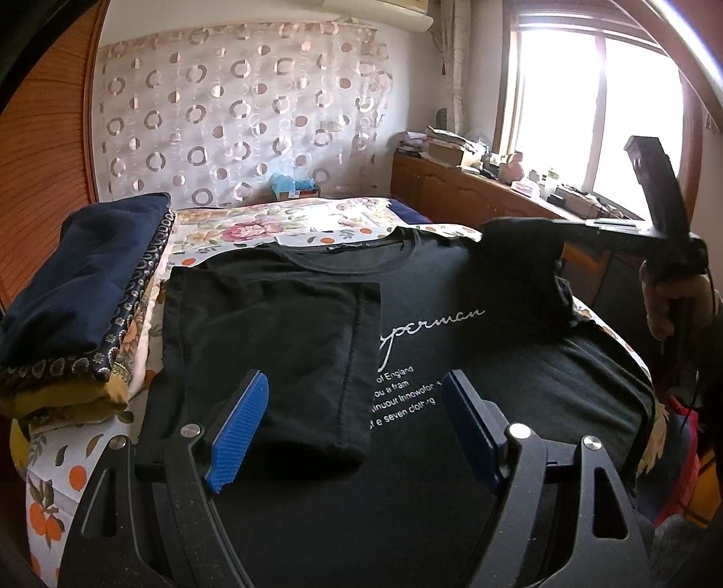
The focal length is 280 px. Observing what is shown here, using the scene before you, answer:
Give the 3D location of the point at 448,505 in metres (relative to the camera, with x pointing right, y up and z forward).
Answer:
(0.053, -0.113, 0.121)

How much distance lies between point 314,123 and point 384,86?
65.2cm

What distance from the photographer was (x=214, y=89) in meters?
1.25

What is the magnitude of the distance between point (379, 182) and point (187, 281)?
2.16m

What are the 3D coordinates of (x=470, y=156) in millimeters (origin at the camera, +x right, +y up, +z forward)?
(762, 974, 1530)

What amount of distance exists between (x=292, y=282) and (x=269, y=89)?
1904mm

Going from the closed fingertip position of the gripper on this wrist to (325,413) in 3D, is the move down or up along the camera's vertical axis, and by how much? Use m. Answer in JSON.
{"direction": "down", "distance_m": 0.031}

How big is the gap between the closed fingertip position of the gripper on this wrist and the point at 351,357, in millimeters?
78

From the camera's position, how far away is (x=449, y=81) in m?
1.58

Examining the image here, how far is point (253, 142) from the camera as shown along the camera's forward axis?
1611 mm

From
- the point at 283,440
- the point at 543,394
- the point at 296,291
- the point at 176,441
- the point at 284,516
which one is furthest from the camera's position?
the point at 296,291

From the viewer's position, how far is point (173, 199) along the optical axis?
5.143ft

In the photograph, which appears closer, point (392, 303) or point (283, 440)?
point (283, 440)

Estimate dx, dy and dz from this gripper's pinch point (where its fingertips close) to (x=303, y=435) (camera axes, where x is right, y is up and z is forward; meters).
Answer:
(-0.028, -0.037, 0.010)

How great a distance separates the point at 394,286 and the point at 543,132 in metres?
1.94

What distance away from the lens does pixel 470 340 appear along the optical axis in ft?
0.78

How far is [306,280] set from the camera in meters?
0.29

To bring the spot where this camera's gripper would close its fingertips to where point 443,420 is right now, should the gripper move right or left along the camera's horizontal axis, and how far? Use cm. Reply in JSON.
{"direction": "right", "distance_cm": 6.0}

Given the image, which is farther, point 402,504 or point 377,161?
point 377,161

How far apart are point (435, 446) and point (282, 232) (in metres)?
1.03

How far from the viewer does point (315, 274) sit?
30.6 cm

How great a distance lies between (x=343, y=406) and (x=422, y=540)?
0.10m

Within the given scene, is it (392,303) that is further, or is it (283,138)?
(283,138)

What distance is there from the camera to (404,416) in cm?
17.2

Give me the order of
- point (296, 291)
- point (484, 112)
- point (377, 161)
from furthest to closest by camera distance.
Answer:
1. point (377, 161)
2. point (484, 112)
3. point (296, 291)

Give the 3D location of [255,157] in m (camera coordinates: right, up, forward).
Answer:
(-0.699, 1.036, 1.681)

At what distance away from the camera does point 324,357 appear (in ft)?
0.67
